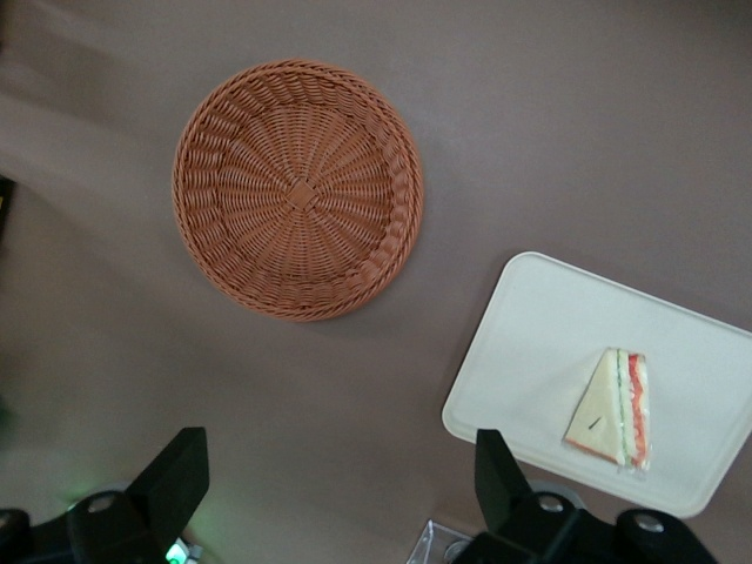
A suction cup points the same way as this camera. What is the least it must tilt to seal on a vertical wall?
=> approximately 79°
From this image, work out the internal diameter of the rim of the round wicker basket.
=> approximately 27.4 cm
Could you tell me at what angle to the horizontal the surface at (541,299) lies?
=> approximately 1°
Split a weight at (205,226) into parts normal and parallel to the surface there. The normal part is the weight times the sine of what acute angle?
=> approximately 34°
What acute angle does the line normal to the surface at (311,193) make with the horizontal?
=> approximately 84°
